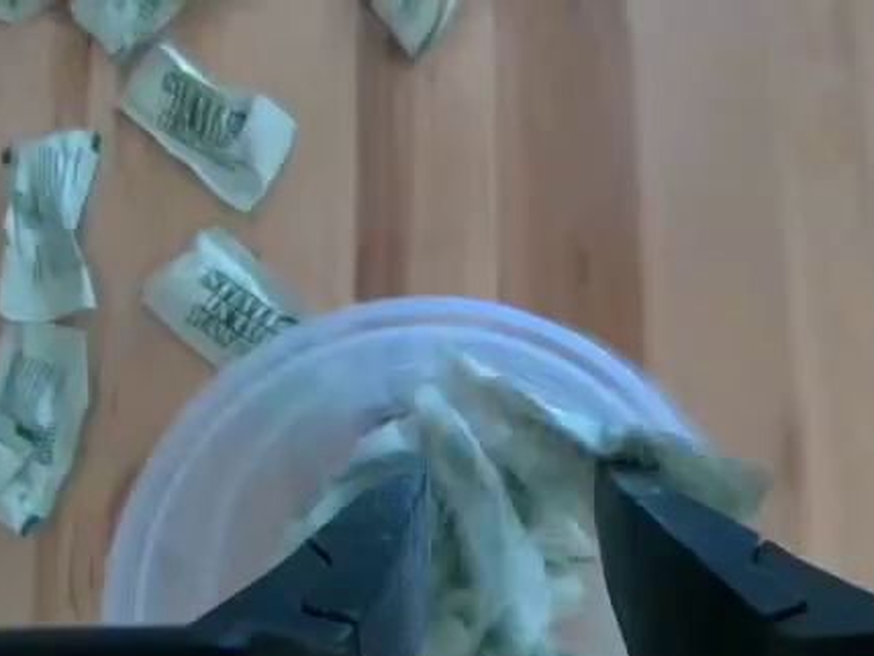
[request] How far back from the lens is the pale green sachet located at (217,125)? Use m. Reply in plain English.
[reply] The estimated depth of the pale green sachet located at (217,125) from the camera is 0.207m.
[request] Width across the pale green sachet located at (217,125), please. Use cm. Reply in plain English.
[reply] The real-world width of the pale green sachet located at (217,125) is close to 2.7cm.
